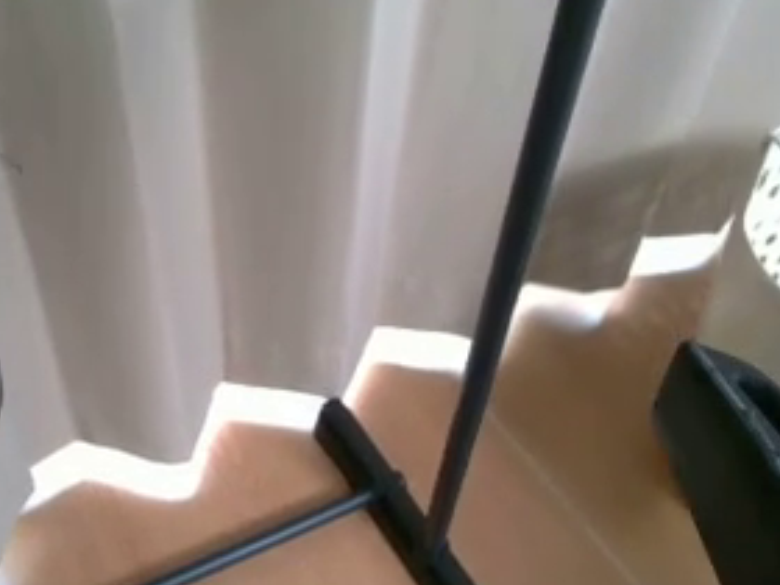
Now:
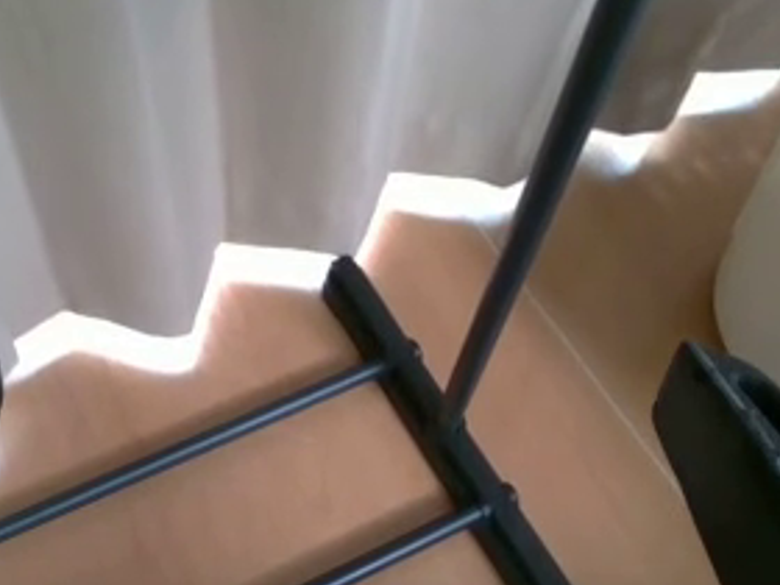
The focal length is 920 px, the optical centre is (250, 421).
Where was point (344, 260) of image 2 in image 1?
[333, 402]
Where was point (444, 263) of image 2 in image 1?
[427, 410]
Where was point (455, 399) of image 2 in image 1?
[437, 520]
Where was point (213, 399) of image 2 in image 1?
[213, 529]
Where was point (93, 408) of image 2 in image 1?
[102, 535]
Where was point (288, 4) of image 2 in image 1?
[278, 178]
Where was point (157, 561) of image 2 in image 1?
out of view
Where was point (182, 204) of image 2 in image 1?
[187, 348]
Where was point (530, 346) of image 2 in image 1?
[510, 481]
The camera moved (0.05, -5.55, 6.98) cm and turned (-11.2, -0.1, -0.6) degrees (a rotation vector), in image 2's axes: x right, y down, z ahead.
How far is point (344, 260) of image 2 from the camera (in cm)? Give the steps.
Same point in image 1: (333, 402)
Lens distortion: small
With the camera's turn undone = (333, 402) rotated by (11.2, 0.1, 0.6) degrees = (338, 220)
Shift in y = 220 - 260 = -40 px
Pixels from centre = 220 - 421 = -201 px
Depth = (focal length * move down - pixels from centre * move ahead) / shift = (920 * (-5.55) - (-201) * 6.98) / (-40) = (-5106 - (-1402.98)) / (-40) = -3703.02 / (-40) = 92.6 cm
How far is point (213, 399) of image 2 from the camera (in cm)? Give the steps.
Same point in image 1: (213, 529)
Lens distortion: small
With the camera's turn undone = (213, 529) rotated by (11.2, 0.1, 0.6) degrees = (215, 348)
Shift in y = 348 - 399 = -51 px
Pixels from centre = 348 - 421 = -73 px
Depth = (focal length * move down - pixels from centre * move ahead) / shift = (920 * (-5.55) - (-73) * 6.98) / (-51) = (-5106 - (-509.54)) / (-51) = -4596.46 / (-51) = 90.1 cm
